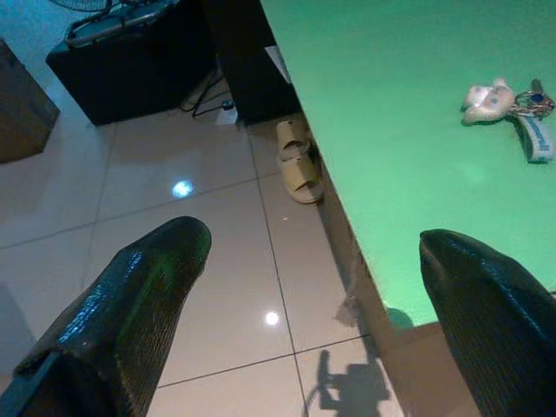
Q1. How far is the surface at 367,272 from where the picture was taken?
a: 9.4 in
b: 36.9 in
c: 18.7 in
A1. a

Q2. Say the depth of the surface at 284,268.
a: 321.5 in
b: 34.7 in
c: 153.0 in
d: 72.8 in
A2. b

Q3. For the log: distance between the surface at 367,272 and the surface at 301,101?
a: 8.0 in
b: 2.0 in
c: 16.3 in
d: 4.0 in
A3. a

